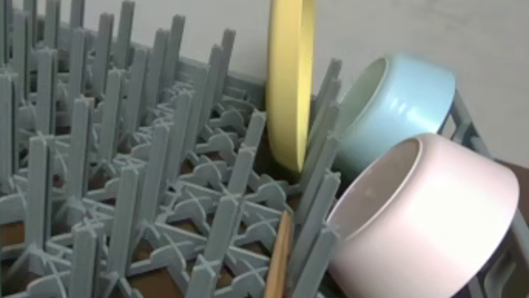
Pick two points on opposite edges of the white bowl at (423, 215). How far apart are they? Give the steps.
Physical size ≈ 10.4 cm
Edge pixels: (347, 295), (484, 157)
Size in the image = √((484 − 347)² + (295 − 157)²) = 194 px
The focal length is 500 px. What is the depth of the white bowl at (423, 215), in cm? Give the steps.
Depth = focal length × physical size ÷ size in the image = 500 × 10.4 ÷ 194 = 26.8 cm
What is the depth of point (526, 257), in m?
0.26
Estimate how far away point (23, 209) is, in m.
0.33
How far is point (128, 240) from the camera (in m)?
0.29
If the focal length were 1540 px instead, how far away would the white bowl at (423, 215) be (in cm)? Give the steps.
Depth = focal length × physical size ÷ size in the image = 1540 × 10.4 ÷ 194 = 82.6 cm
